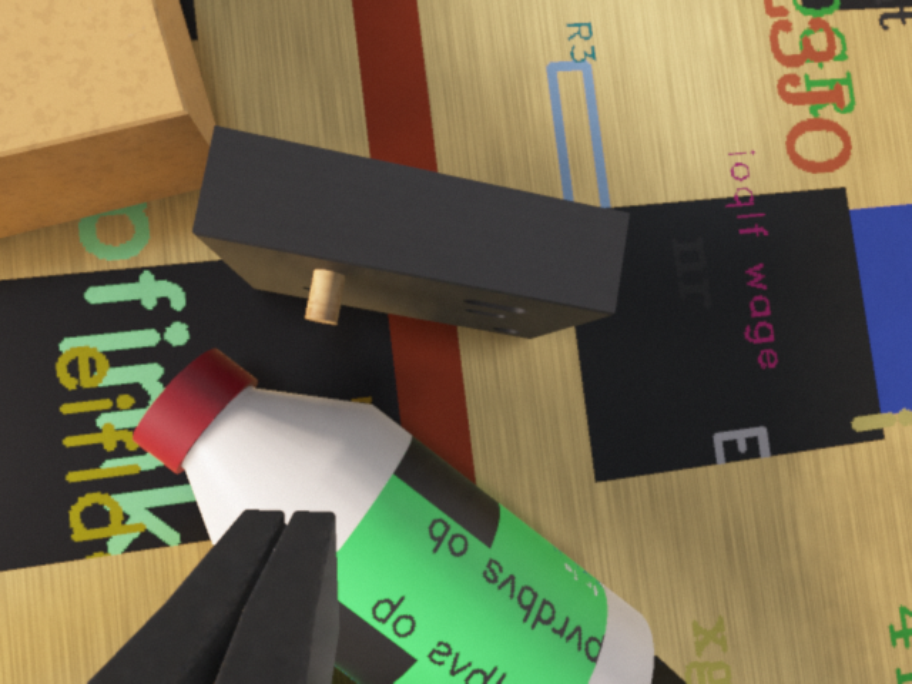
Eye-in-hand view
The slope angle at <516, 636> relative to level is 15°.
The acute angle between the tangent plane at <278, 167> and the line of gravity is 90°.
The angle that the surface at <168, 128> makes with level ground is 90°.
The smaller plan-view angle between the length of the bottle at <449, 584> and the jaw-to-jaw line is 36°.
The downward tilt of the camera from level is 81°.
